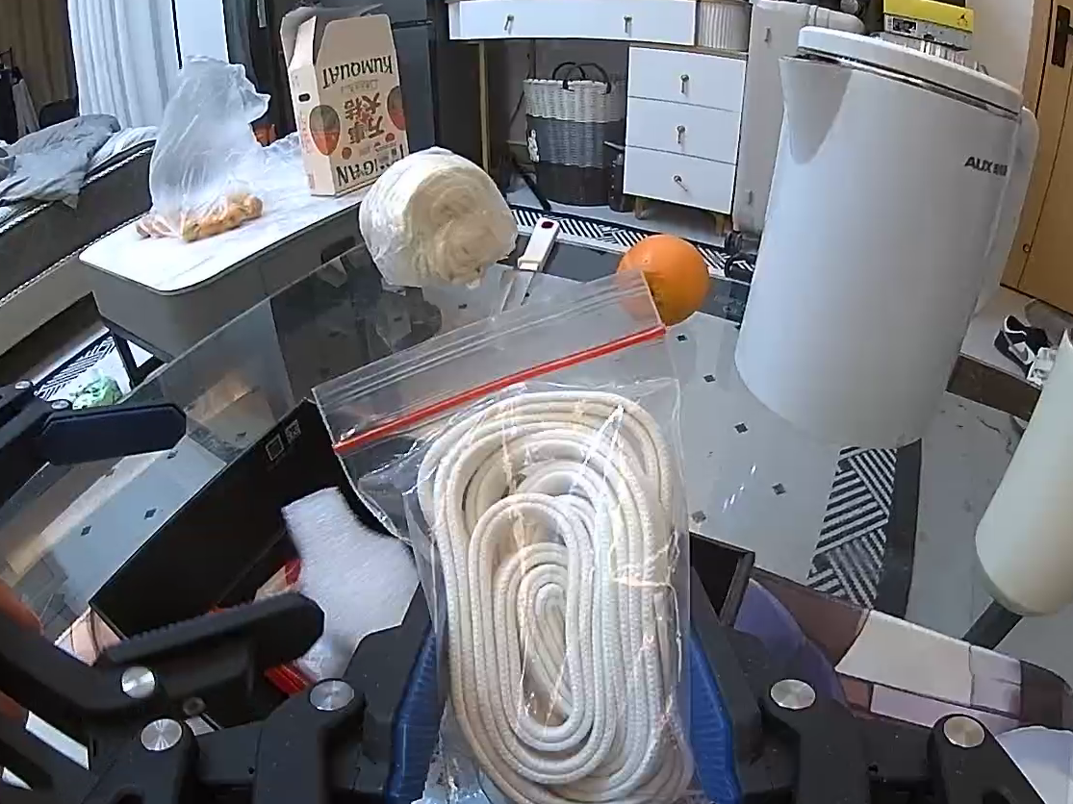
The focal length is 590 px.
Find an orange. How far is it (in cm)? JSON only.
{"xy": [674, 266], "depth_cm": 37.5}
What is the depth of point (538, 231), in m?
0.517
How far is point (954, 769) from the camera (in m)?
0.056
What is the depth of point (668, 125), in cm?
151.9
